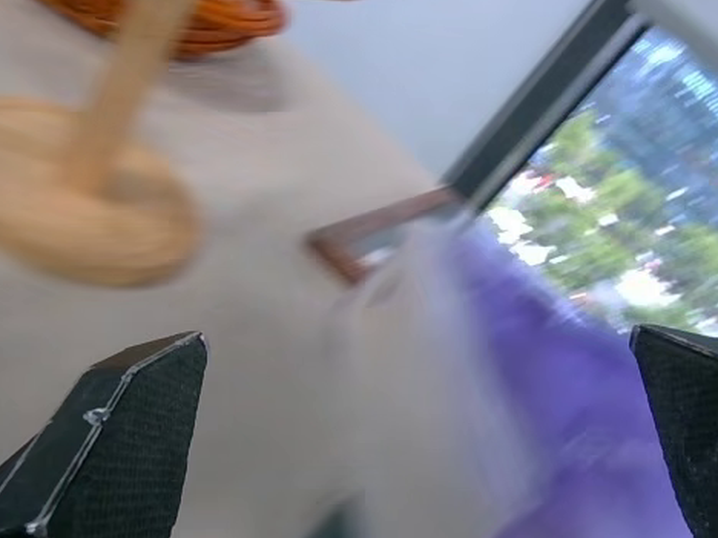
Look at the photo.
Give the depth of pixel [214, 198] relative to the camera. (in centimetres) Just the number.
36.8
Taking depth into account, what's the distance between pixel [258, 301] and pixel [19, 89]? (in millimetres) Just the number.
171
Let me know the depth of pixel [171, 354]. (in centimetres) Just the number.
8.7
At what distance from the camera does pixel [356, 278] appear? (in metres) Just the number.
0.381
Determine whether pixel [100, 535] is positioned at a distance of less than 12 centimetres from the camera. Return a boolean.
true
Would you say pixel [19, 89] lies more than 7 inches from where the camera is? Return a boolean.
true
